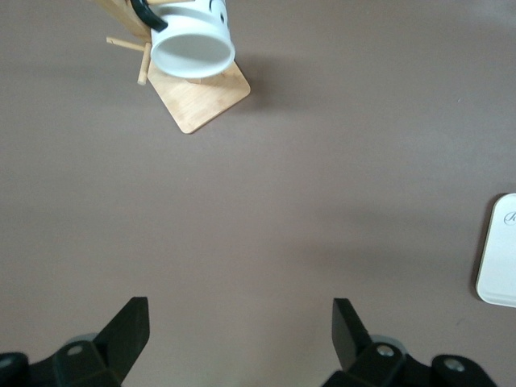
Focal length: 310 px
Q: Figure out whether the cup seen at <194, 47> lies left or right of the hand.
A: Left, I think.
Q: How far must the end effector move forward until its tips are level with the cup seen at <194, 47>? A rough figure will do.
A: I'd say 21 cm.
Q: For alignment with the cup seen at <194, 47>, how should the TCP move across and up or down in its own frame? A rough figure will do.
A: You'd move 6 cm to the left and 21 cm up.
